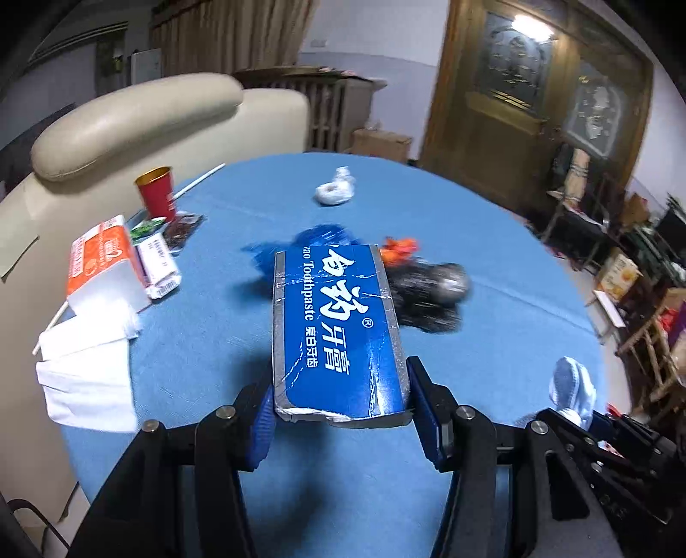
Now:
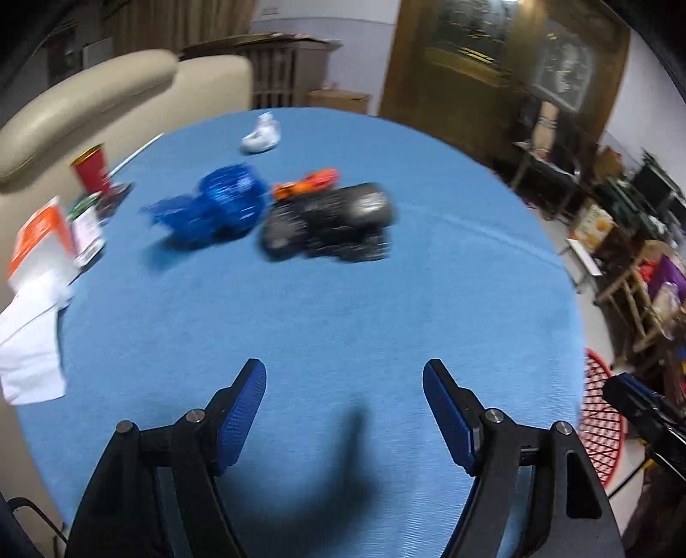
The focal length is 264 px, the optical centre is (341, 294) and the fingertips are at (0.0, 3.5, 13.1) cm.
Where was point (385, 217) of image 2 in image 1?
[463, 295]
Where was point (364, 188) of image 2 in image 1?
[450, 269]
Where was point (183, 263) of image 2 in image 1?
[270, 314]
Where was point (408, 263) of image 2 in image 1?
[476, 336]
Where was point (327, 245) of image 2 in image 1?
[412, 317]
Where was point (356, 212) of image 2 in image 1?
[443, 292]
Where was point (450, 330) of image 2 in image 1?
[504, 396]
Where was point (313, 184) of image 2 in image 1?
[397, 254]
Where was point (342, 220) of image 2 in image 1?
[431, 298]
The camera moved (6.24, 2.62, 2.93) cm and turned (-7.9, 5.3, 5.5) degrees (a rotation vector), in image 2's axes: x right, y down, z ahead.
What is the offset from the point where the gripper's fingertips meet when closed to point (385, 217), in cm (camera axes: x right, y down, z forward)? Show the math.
Same point in image 1: (463, 295)
Lens distortion: too large to triangulate
Depth ≈ 24.5 cm
Right of the camera ≈ 4.2 cm
Down from the camera ≈ -7.5 cm
Offset = (right, down, depth) − fingertips = (4.2, -7.5, 24.5) − (0.0, 3.5, 13.1) = (4.2, -11.0, 11.4) cm
Between the fingers? no
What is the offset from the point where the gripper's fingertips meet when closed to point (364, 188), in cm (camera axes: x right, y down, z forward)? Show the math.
Same point in image 1: (450, 269)
Lens distortion: too large to triangulate
Depth ≈ 23.3 cm
Right of the camera ≈ 2.2 cm
Down from the camera ≈ -9.9 cm
Offset = (right, down, depth) − fingertips = (2.2, -9.9, 23.3) − (0.0, 3.5, 13.1) = (2.2, -13.4, 10.2) cm
Between the fingers? no
